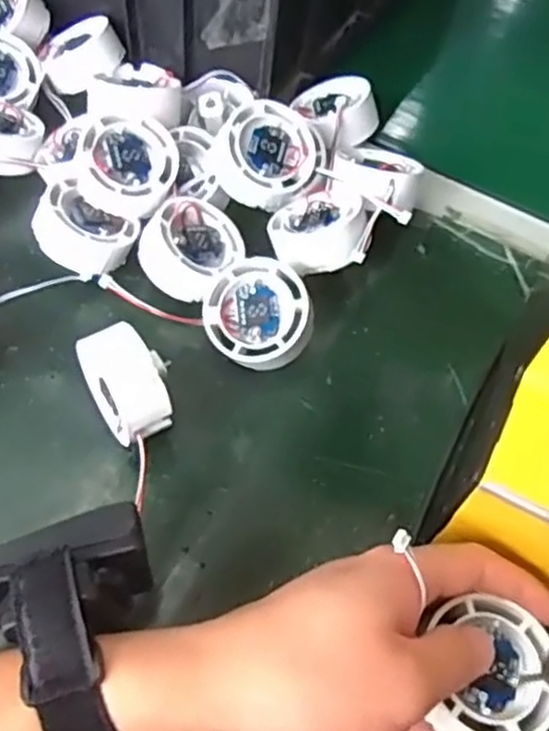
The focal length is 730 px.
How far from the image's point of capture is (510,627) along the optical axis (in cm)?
29.1

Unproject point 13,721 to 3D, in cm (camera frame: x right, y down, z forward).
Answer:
(-8.1, 11.0, 22.4)

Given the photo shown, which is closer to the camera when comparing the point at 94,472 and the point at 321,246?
the point at 94,472

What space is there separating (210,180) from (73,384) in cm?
14.1

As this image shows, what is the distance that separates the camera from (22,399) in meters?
0.368

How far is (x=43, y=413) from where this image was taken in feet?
1.190

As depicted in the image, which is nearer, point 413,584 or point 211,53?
point 413,584

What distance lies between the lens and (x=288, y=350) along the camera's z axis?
0.368 metres

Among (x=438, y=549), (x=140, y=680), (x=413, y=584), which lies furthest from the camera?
(x=438, y=549)

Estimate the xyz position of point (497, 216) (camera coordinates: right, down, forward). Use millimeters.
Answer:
(143, -96, 474)

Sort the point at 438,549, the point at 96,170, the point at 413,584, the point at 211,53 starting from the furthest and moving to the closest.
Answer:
the point at 211,53, the point at 96,170, the point at 438,549, the point at 413,584

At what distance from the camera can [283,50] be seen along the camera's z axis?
47.1 cm

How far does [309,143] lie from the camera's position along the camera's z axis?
0.419m

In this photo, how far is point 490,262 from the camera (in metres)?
0.440

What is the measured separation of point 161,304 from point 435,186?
0.197 metres

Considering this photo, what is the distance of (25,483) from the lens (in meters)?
0.347

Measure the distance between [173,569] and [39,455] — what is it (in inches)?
3.42

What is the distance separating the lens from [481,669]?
10.77 inches

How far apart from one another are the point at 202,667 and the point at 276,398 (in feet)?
0.544

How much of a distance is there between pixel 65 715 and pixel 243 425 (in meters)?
0.168

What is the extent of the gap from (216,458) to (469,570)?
0.421 feet

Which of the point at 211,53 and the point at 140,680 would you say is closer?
the point at 140,680

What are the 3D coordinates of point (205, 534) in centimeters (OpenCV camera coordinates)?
(-3.2, 7.8, 33.6)
